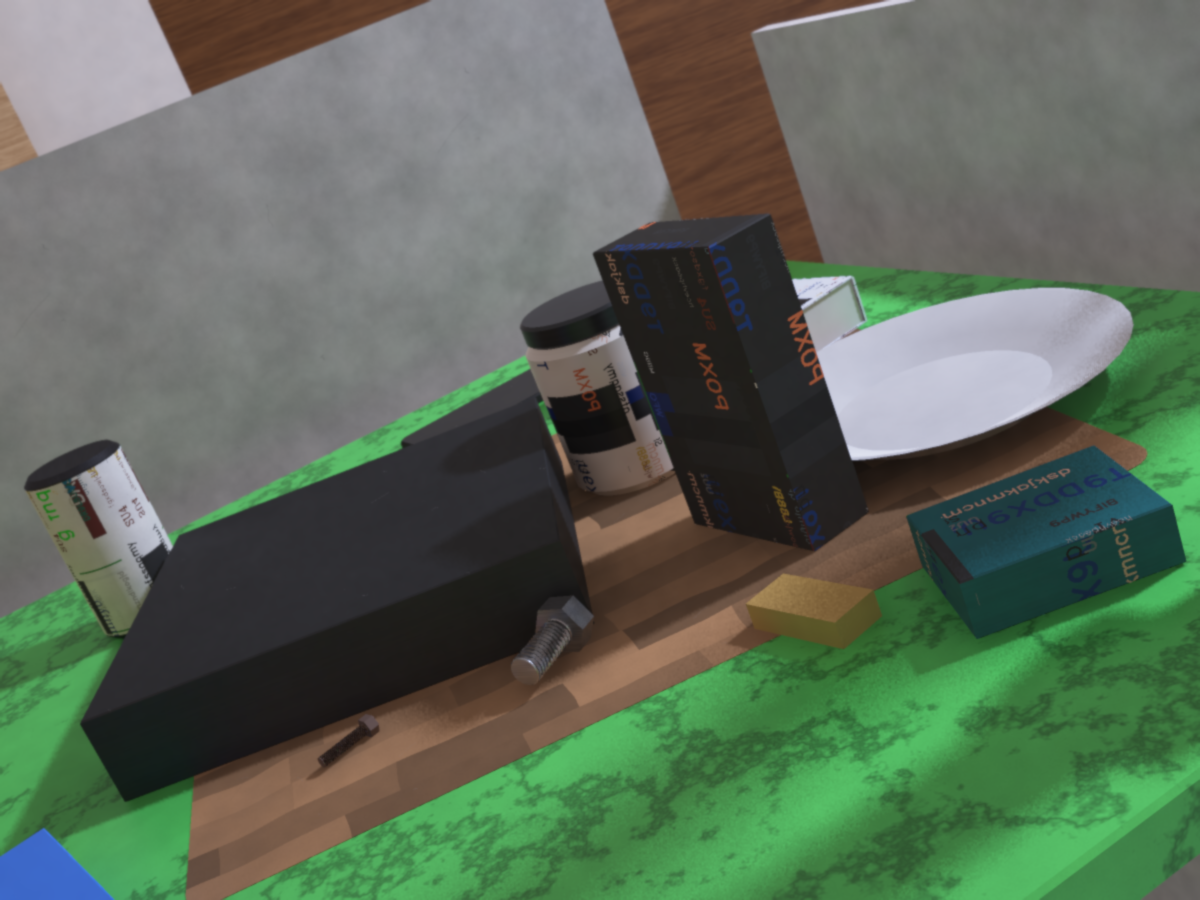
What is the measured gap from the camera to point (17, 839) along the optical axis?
28.25 inches

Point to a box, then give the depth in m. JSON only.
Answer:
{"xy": [733, 378], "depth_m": 0.669}

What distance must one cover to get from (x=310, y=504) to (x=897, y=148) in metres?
0.602

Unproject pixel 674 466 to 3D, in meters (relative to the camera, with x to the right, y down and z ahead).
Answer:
(0.040, 0.009, 0.755)

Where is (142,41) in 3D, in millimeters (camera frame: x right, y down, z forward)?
(-927, -827, 2814)

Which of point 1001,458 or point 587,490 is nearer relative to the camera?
point 1001,458

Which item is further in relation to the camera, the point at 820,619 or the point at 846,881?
the point at 820,619

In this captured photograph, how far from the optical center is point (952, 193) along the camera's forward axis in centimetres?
114.4

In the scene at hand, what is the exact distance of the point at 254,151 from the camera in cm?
118.7

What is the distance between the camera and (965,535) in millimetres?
589

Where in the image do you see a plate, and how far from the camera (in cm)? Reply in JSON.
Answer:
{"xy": [968, 368], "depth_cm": 82.1}

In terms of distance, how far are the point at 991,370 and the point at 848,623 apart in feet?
0.887

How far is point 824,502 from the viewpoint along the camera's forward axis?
0.687 meters

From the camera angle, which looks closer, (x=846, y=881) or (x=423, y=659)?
(x=846, y=881)

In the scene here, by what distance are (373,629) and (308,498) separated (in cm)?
22.8

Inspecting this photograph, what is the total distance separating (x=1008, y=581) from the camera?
0.557 meters

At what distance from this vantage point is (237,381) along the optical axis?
1.213m

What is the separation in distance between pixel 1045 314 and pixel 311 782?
495mm

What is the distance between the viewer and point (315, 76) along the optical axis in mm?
1199
